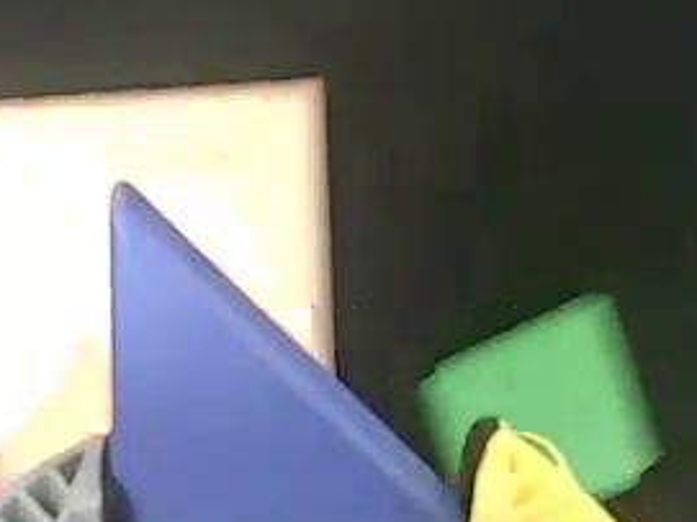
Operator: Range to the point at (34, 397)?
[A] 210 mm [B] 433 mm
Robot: A
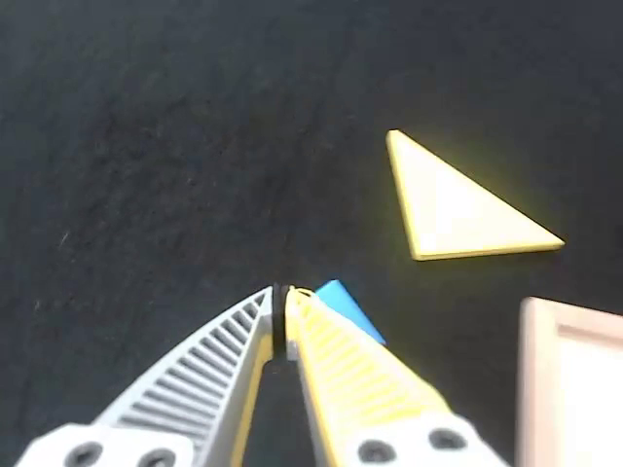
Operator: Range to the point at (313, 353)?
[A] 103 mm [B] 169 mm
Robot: A
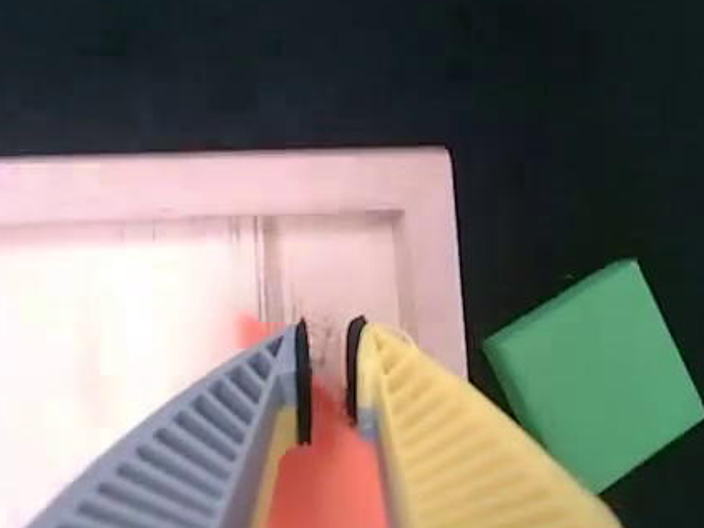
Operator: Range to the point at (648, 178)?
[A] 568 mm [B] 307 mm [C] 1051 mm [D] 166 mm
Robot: D
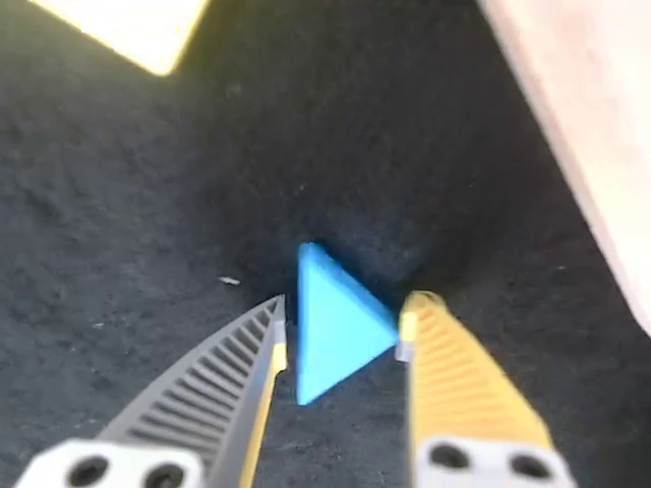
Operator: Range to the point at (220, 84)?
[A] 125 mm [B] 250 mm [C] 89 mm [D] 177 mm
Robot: C
